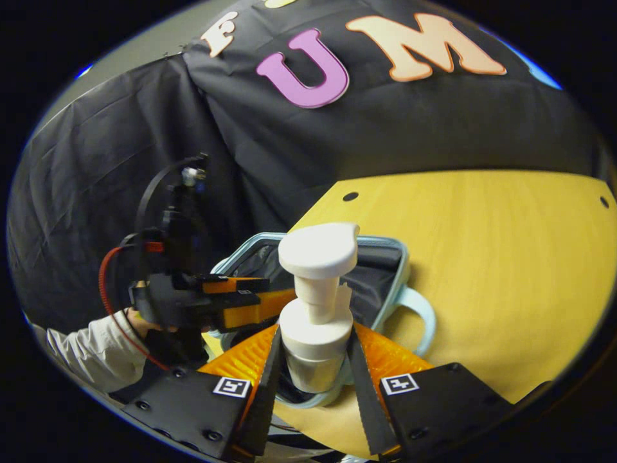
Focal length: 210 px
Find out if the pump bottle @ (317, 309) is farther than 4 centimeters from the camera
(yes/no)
Yes.

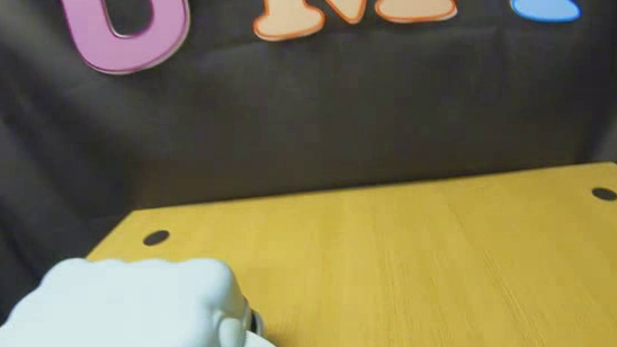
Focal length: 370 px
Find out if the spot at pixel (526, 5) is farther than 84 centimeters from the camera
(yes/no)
No.

